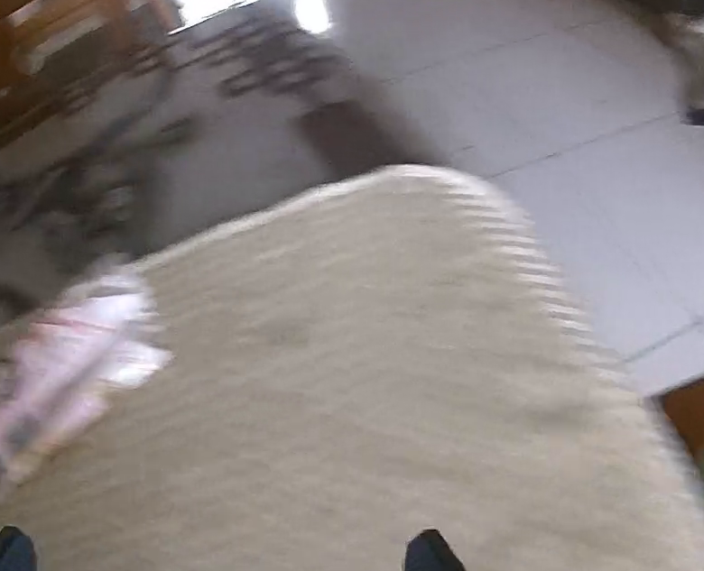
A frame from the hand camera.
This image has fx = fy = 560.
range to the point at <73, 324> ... 251 mm
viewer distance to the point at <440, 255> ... 284 mm
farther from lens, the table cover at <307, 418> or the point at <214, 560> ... The table cover at <307, 418>
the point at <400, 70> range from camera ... 1816 mm
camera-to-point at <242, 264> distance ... 305 mm
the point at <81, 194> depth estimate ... 399 mm
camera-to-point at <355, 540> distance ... 203 mm
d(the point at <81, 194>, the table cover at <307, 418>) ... 282 mm
